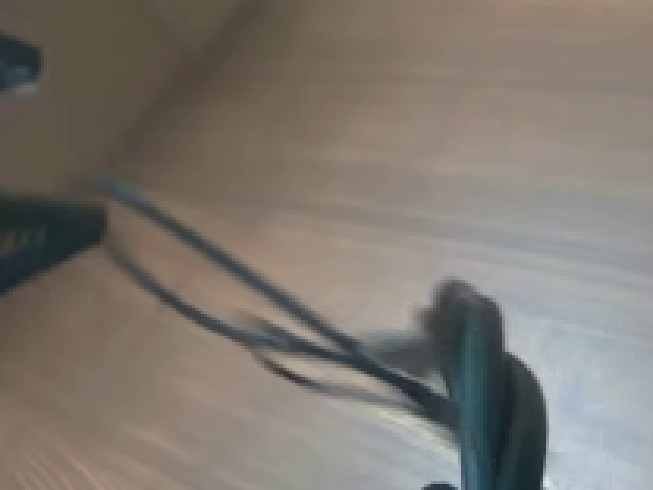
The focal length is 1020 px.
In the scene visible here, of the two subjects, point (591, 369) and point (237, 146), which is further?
point (237, 146)

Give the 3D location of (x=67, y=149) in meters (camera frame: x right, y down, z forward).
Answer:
(-0.256, -0.099, 1.080)

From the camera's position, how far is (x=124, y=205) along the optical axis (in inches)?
40.49

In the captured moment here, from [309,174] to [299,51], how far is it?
195mm

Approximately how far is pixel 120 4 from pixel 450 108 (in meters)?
0.43

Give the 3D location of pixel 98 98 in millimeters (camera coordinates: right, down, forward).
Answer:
(-228, -152, 1086)

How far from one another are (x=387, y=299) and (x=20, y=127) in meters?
0.50

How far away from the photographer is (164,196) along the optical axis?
0.99 metres

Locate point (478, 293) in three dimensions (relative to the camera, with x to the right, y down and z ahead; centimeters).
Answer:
(10.2, 3.2, 67.0)

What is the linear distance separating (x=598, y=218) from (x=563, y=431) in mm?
151

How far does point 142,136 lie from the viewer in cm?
109.3

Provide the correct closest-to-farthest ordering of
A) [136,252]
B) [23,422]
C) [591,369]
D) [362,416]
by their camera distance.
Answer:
[591,369], [362,416], [23,422], [136,252]

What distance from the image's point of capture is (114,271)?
96.0 cm

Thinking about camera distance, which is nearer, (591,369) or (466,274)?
(591,369)

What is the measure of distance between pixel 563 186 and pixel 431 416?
17.9cm

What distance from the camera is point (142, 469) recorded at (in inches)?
30.29

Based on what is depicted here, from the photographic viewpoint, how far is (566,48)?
76.9cm

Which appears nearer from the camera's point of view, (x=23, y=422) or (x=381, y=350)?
(x=381, y=350)

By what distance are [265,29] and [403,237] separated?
425 mm

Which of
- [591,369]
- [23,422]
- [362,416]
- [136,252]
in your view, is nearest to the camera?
[591,369]

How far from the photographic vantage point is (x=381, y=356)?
0.70 metres

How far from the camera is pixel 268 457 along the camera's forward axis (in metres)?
0.70

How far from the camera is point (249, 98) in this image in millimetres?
1016
